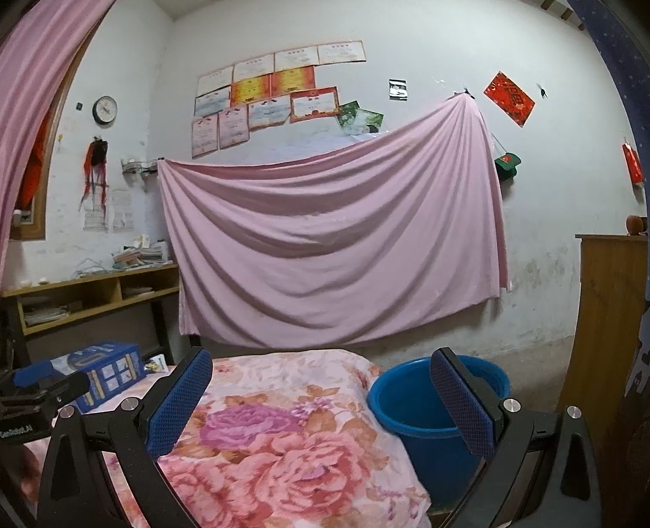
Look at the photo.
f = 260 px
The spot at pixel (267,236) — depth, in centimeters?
128.8 centimeters

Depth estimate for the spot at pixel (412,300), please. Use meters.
1.217 meters

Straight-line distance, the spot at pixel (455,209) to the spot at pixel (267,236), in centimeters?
95.4 centimeters

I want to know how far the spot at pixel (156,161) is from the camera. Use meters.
1.321 meters

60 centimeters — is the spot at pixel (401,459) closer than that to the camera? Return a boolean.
true

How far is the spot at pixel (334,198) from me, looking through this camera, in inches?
49.5 inches

